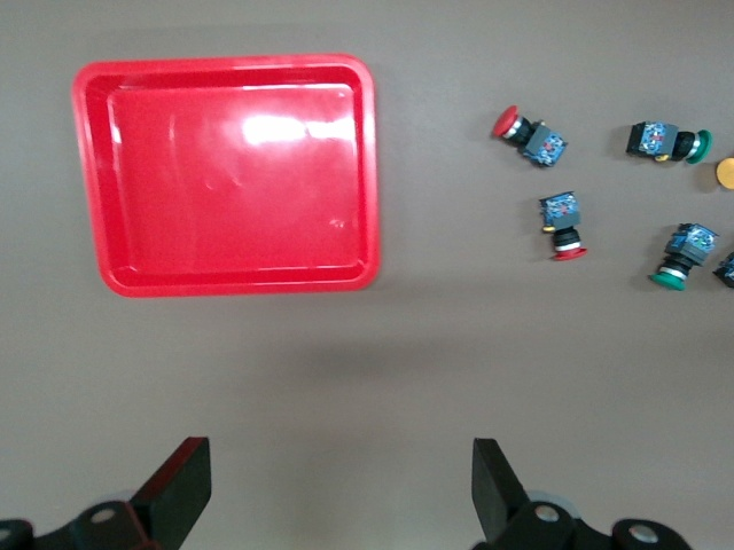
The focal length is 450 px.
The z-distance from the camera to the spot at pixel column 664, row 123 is 49.7 centimetres.
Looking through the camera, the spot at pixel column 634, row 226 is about 54.6 centimetres away.
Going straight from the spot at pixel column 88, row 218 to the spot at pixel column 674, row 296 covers 74.0 centimetres.
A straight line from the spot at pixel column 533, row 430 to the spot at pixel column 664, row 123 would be 40.9 centimetres long.
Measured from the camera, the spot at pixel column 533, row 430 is 59.7 centimetres away.
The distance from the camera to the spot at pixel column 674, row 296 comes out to 56.3 centimetres.
